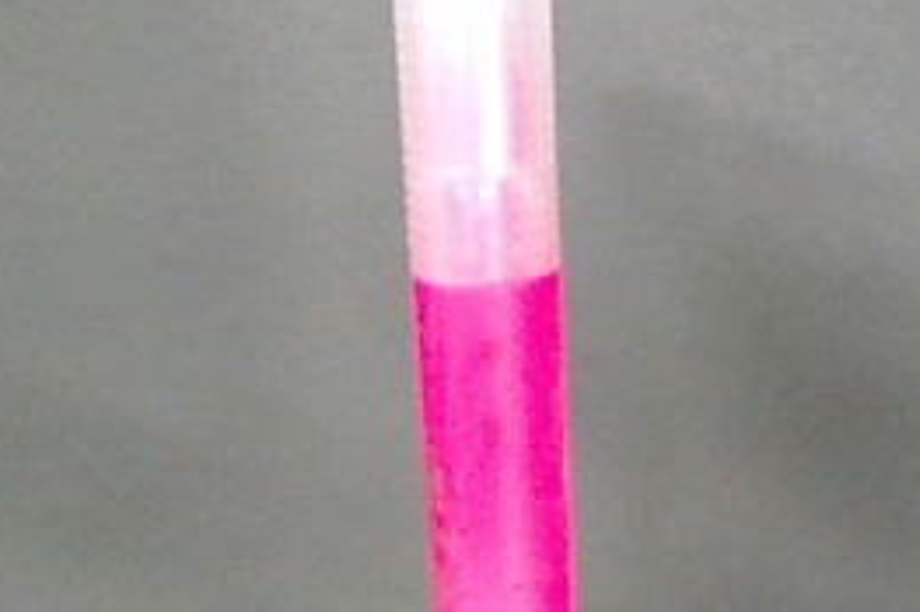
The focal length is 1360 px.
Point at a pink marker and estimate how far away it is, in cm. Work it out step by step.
Pixel: (487, 540)
Edge pixels: (427, 499), (570, 491)
Size in pixels = √((570 - 427)² + (499 - 491)²) = 143 px
Actual size ≈ 1.5 cm
Distance from the camera = focal length × actual size / size in pixels = 1360 × 1.5 / 143 = 14.3 cm
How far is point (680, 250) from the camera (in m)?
0.244
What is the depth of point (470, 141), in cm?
13.2
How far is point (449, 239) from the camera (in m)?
0.134
